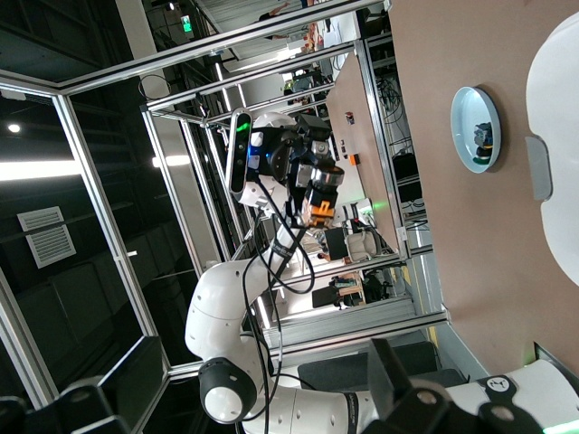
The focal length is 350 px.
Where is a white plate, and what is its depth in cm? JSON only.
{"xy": [473, 108], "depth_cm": 72.7}
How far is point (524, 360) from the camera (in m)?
0.804
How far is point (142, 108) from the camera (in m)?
1.879
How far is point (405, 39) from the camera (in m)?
1.035
